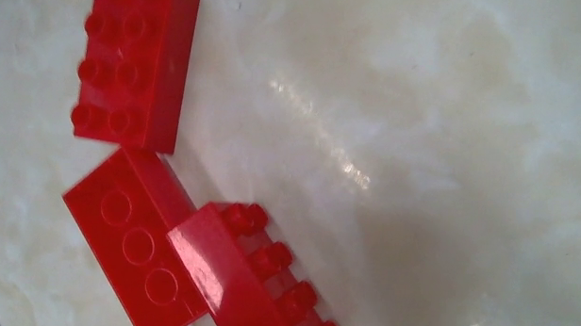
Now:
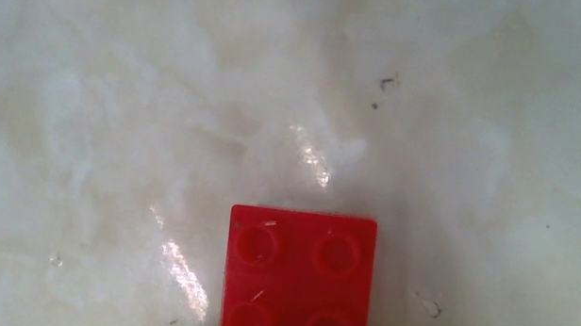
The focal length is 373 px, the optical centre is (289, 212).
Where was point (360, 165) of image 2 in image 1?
out of view
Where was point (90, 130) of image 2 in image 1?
out of view
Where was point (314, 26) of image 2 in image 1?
out of view
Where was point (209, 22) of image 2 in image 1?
out of view
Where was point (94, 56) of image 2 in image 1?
out of view
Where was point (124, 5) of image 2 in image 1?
out of view
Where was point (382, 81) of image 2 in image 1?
out of view
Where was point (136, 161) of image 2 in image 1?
out of view
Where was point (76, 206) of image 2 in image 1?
[22, 11]
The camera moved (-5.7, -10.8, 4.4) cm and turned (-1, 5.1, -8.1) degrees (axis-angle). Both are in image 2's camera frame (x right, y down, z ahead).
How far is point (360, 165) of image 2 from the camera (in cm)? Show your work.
Same point in image 1: out of view, so can't triangulate
Estimated depth ~ 9.5 cm
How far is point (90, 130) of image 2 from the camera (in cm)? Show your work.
Same point in image 1: out of view, so can't triangulate
Estimated depth ~ 10.7 cm
